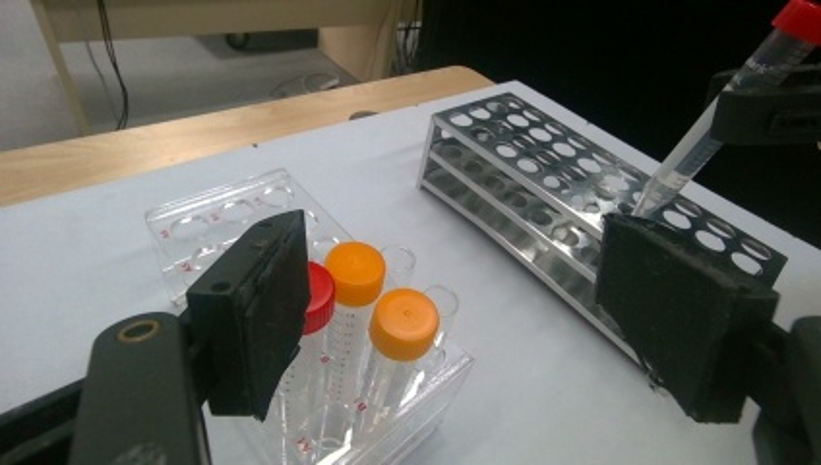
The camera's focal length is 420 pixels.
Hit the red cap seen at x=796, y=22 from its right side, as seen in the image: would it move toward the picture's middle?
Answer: yes
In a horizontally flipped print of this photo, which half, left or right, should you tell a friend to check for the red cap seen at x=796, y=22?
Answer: left
